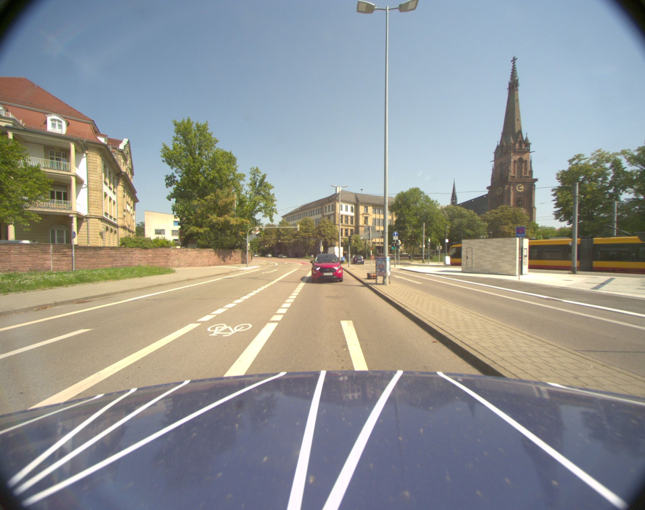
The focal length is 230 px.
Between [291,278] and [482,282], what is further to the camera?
[291,278]

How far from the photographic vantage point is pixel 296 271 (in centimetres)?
2267

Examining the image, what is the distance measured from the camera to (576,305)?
24.6 ft

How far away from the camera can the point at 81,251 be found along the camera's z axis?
769 inches

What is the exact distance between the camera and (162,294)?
406 inches

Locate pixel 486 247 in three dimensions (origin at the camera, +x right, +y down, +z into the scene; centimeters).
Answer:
(1278, -82, 1783)

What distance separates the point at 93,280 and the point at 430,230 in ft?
212

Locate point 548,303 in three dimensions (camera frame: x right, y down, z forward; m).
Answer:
(7.70, 1.58, 7.78)

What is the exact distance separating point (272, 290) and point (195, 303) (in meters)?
3.48

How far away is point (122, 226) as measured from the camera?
127 ft

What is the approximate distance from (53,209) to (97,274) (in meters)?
19.3

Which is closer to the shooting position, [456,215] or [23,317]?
[23,317]

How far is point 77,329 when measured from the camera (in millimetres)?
5444

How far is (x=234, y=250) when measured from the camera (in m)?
34.4

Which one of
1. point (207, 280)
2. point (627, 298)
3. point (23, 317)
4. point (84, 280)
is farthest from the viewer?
point (207, 280)

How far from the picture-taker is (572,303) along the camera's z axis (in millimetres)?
7804

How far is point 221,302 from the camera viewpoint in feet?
27.2

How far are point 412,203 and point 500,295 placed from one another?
60611 mm

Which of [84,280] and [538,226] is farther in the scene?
[538,226]

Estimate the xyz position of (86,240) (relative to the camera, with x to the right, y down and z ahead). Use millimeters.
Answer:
(-29736, -2080, 28362)

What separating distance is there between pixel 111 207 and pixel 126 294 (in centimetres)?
3533

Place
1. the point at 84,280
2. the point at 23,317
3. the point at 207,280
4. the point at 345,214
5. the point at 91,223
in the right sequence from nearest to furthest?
1. the point at 23,317
2. the point at 84,280
3. the point at 207,280
4. the point at 91,223
5. the point at 345,214

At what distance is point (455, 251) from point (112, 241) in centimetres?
5087
